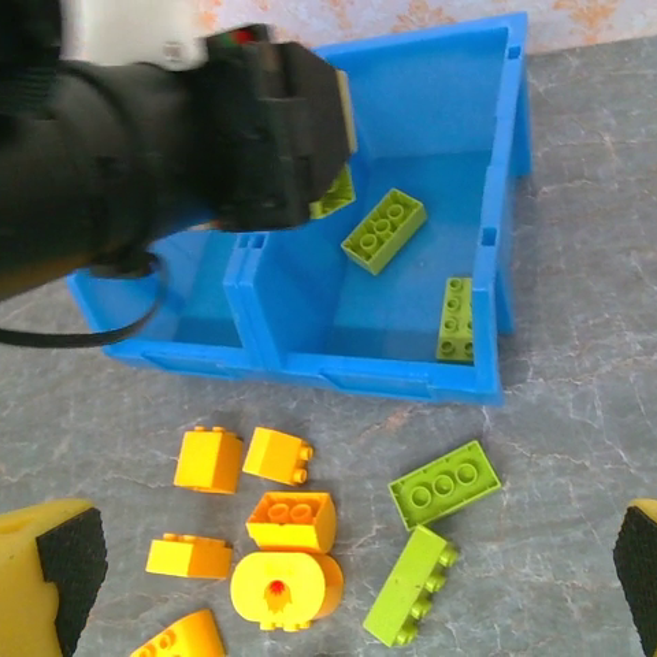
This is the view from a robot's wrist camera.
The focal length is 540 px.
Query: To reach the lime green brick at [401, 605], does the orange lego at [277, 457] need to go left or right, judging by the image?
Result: right
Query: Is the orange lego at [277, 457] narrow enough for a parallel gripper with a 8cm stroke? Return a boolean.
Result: true
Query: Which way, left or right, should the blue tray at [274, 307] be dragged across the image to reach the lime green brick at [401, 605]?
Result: right
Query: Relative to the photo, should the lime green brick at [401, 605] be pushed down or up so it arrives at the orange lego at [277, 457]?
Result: up
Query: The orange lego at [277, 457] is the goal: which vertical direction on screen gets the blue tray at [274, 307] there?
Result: down
